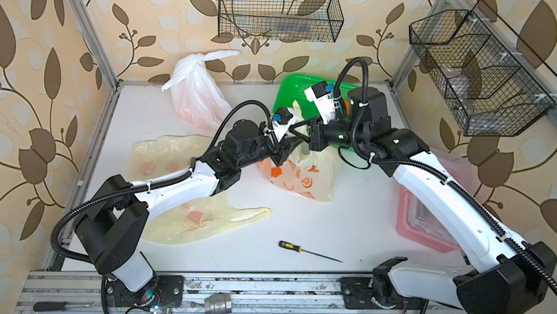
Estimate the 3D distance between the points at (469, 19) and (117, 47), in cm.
115.2
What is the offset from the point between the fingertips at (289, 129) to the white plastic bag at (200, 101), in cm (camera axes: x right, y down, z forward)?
-25.4, -7.8, 27.0
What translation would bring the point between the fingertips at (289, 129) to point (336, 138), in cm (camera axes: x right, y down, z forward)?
8.3, 1.3, -10.2
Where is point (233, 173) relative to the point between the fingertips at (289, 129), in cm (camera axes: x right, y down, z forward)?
-13.7, 9.0, -10.2
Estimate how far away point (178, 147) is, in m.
0.996
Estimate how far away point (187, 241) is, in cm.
83.3
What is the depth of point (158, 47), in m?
1.125
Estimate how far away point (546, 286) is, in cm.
41.2
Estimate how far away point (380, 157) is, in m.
0.525
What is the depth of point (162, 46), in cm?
112.9
